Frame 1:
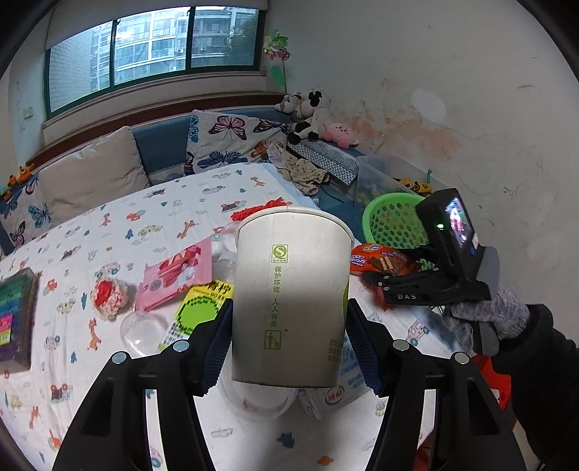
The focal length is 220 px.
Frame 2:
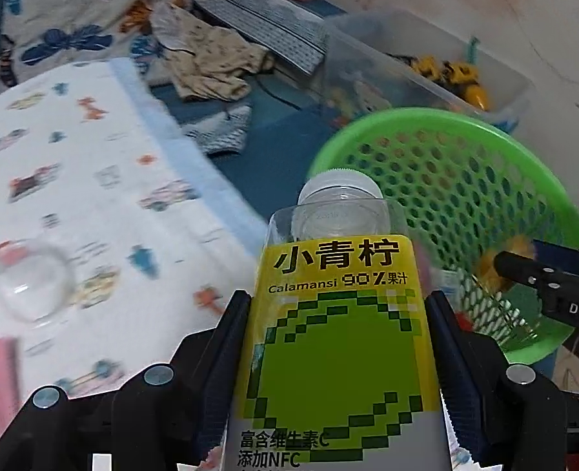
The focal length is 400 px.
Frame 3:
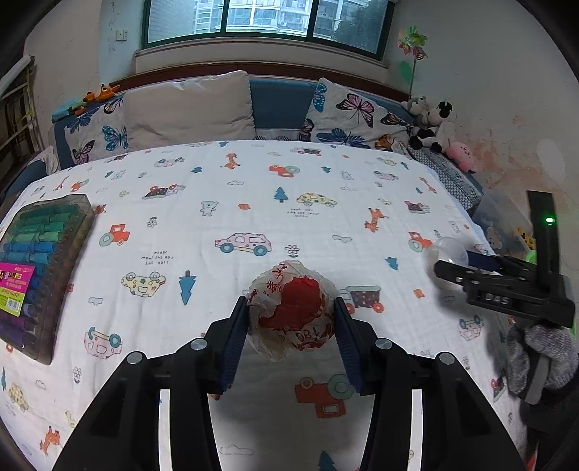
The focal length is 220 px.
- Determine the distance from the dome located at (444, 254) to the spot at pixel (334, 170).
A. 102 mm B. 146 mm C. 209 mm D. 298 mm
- C
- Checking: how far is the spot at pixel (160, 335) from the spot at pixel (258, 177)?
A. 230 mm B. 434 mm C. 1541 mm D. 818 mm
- A
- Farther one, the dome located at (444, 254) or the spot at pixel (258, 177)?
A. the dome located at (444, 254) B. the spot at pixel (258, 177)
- B
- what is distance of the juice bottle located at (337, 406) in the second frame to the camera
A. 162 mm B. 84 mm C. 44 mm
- B
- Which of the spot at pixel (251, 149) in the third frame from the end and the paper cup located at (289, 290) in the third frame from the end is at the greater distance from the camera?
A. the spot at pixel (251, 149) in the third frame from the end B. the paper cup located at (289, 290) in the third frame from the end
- A
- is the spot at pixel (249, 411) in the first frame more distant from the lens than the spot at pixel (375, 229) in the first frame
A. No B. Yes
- A
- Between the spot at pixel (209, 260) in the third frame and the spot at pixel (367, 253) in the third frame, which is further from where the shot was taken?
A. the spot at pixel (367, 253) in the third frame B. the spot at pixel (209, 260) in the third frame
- A
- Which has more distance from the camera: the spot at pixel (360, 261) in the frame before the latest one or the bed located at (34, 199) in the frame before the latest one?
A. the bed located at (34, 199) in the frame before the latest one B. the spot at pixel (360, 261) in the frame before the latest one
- A
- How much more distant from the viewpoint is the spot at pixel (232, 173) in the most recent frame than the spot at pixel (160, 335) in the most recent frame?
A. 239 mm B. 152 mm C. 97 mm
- B
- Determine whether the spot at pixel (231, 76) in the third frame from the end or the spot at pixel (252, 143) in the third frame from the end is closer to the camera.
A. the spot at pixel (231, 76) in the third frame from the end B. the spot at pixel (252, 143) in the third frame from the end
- B
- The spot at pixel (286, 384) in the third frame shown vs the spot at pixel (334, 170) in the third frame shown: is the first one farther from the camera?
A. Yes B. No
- B
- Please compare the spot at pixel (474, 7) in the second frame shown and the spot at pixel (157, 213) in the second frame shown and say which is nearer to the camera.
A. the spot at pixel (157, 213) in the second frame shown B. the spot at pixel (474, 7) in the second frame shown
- A
